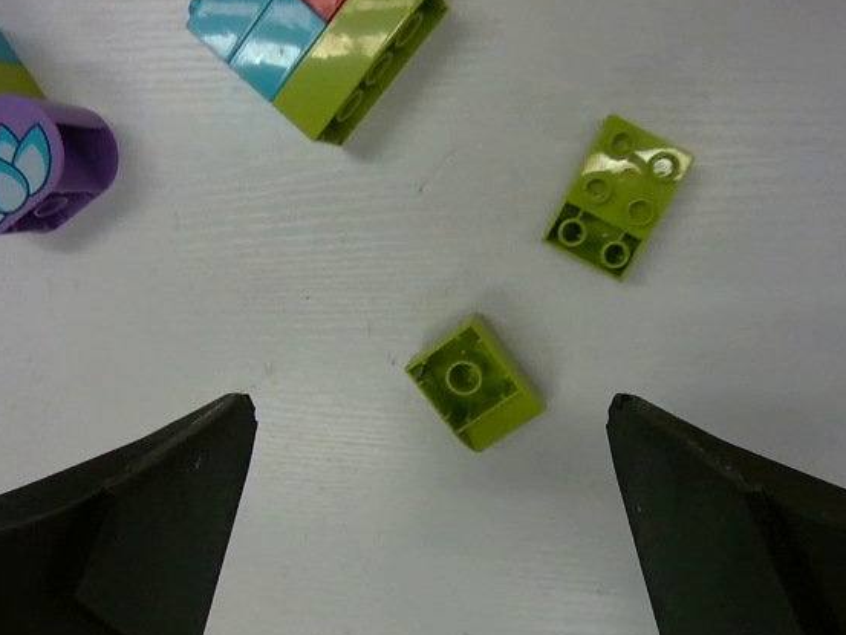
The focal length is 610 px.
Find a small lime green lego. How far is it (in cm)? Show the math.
Pixel: (468, 375)
Edge pixels: (442, 341), (509, 432)
Apparent size = √((509 - 442)² + (432 - 341)²) = 113 px
Physical size ≈ 4.4 cm
Distance from the camera = focal length × physical size / apparent size = 610 × 4.4 / 113 = 23.8 cm
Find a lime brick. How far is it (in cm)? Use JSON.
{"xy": [393, 8], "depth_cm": 18.5}
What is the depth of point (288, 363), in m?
0.25
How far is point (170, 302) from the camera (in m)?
0.25
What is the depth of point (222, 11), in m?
0.19
